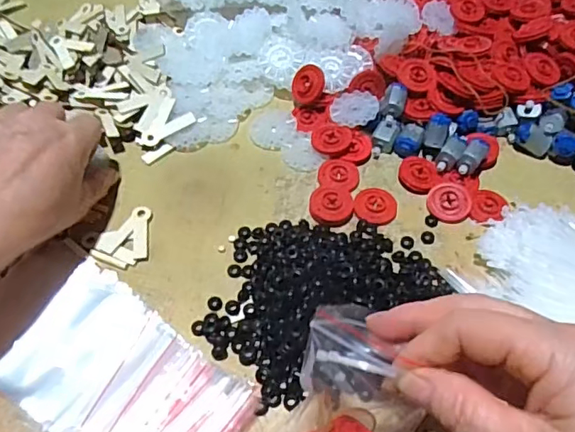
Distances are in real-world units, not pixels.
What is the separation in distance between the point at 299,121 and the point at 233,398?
235 mm

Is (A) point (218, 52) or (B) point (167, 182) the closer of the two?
(B) point (167, 182)

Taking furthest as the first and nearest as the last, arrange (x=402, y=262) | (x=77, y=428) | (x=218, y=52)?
1. (x=218, y=52)
2. (x=402, y=262)
3. (x=77, y=428)

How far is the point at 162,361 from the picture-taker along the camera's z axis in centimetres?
32.6

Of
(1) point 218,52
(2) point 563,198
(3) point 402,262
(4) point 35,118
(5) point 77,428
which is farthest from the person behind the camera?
(1) point 218,52

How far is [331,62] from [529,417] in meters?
0.333

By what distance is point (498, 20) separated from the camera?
50.2 cm

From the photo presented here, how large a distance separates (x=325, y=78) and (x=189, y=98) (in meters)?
0.115

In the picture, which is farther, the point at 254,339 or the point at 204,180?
the point at 204,180

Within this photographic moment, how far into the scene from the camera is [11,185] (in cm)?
30.8

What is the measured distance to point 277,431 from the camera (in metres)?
0.306

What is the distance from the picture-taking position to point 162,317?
345mm

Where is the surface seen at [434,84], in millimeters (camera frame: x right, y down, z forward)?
(121, -108, 436)

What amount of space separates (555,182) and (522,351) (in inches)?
10.56

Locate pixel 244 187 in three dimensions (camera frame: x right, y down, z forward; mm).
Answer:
(-34, -23, 415)

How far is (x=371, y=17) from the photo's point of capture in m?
0.480

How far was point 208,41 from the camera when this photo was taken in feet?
1.545

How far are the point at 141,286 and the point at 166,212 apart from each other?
64 mm

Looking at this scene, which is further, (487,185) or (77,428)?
(487,185)

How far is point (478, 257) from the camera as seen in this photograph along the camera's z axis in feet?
1.234

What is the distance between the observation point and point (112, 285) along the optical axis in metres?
0.357

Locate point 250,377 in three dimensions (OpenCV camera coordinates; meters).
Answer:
(-0.022, 0.099, 0.324)

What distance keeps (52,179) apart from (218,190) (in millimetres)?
127
